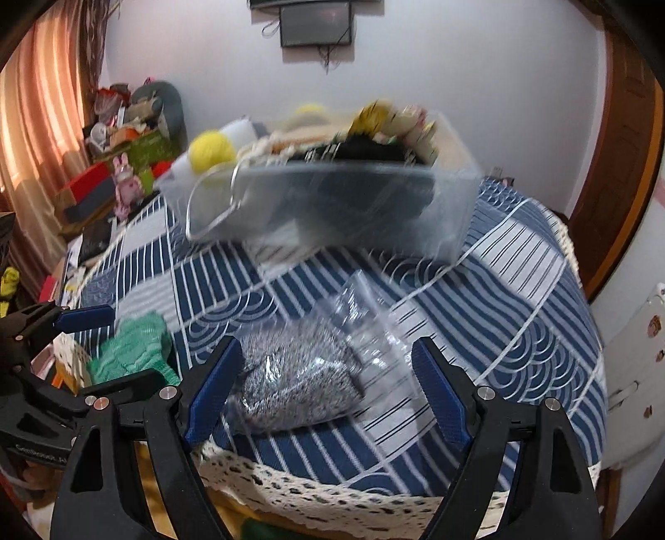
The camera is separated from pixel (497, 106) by 105.6cm.
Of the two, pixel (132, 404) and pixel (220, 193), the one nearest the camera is pixel (132, 404).
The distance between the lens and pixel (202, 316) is 17.2cm.
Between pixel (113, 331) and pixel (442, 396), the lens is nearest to pixel (442, 396).
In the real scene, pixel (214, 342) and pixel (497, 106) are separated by 181.4cm, point to point.
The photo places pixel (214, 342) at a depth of 15.5cm.
